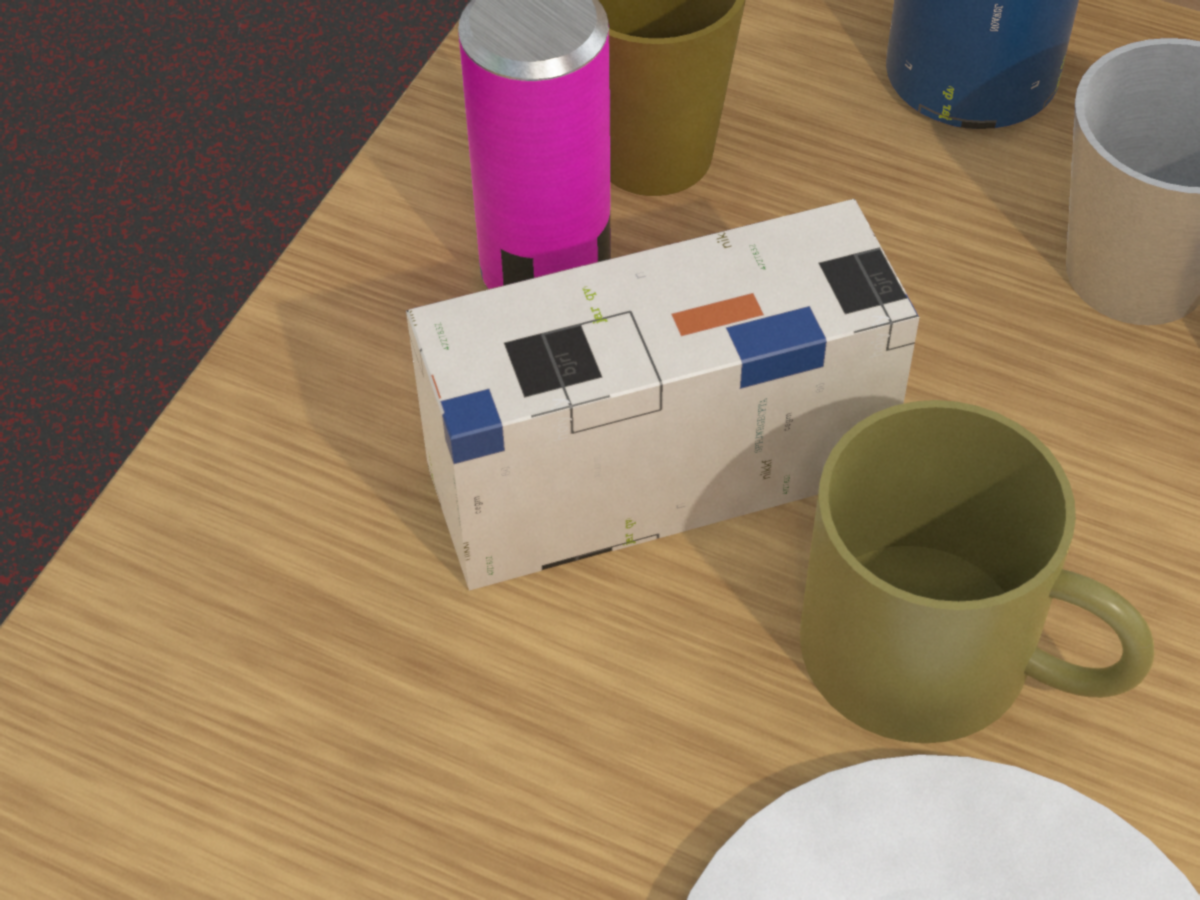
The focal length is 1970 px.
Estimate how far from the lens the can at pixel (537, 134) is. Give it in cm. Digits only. 70.1
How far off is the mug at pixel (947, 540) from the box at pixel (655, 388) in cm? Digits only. 13.3
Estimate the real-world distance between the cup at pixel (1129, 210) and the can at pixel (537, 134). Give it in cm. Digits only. 21.9
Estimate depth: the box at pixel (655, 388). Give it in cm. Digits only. 64.8
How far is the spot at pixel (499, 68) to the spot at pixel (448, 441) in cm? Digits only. 13.6
